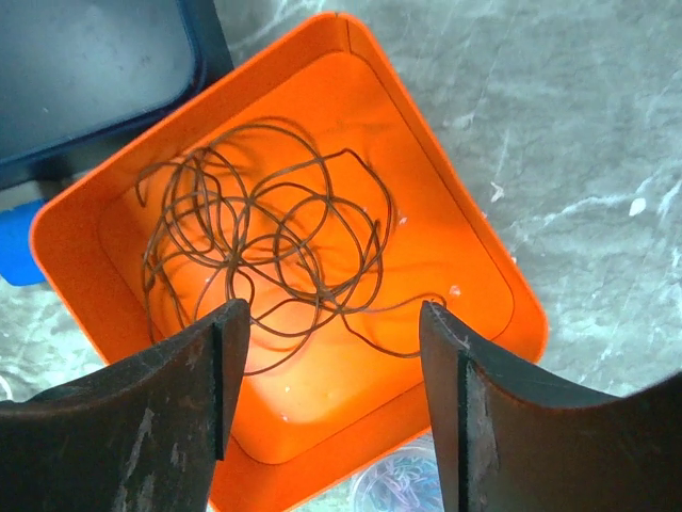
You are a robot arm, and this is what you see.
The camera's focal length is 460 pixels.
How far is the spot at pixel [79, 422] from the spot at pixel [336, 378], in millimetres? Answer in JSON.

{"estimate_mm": 220}

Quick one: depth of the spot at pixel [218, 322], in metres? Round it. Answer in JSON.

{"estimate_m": 0.12}

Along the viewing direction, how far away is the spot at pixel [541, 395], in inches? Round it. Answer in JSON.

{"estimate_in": 3}

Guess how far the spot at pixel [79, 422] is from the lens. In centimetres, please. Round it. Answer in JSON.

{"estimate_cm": 6}

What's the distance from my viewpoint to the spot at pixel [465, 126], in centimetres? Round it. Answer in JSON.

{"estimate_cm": 25}

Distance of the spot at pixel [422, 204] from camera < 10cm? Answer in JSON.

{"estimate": false}

